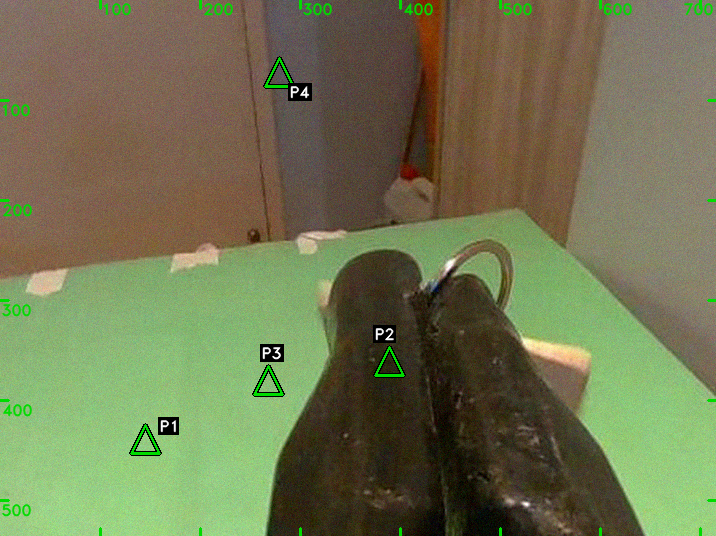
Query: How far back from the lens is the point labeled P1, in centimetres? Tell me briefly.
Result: I'd estimate 42 centimeters.
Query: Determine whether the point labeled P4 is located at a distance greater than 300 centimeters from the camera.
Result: no
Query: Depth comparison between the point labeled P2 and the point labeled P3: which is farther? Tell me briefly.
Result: The point labeled P3.
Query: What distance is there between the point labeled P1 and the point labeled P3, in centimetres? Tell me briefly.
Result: Somewhere around 9 centimeters.
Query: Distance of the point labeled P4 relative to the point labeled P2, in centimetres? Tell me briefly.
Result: approx 117 centimeters
